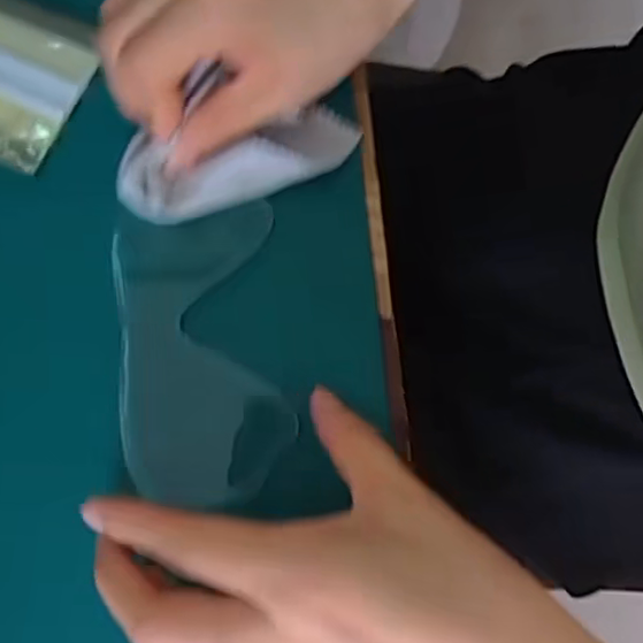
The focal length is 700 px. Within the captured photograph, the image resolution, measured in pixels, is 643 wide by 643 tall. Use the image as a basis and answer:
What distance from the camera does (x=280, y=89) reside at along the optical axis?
0.277 m

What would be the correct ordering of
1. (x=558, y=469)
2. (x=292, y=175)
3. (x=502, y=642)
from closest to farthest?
1. (x=502, y=642)
2. (x=292, y=175)
3. (x=558, y=469)

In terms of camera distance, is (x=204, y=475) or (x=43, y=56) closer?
(x=204, y=475)

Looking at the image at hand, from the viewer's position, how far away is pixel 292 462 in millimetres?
273

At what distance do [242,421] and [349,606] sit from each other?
0.300 feet

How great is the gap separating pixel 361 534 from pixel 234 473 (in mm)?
68

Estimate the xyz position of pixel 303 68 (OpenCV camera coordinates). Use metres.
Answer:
(-0.008, -0.101, 0.276)

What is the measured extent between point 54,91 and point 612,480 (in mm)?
325

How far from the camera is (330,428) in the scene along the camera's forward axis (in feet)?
0.858

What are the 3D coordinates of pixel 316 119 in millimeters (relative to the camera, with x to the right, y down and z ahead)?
(-2, -89, 305)

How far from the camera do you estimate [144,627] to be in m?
0.220

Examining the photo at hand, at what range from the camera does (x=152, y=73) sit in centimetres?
25.8

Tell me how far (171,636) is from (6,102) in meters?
0.229

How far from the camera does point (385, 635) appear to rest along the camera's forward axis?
0.203 metres

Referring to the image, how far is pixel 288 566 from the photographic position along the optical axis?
0.207 m

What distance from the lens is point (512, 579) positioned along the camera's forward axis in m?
0.215

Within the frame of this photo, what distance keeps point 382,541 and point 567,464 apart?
0.183 m

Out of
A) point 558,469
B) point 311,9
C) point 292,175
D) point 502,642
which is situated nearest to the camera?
point 502,642

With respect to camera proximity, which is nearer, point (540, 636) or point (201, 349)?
point (540, 636)

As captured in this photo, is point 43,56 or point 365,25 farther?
point 43,56

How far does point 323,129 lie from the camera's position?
0.303 metres

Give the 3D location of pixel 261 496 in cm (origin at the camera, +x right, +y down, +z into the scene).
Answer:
(-2.3, 6.6, 26.9)

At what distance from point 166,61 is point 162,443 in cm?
14.6
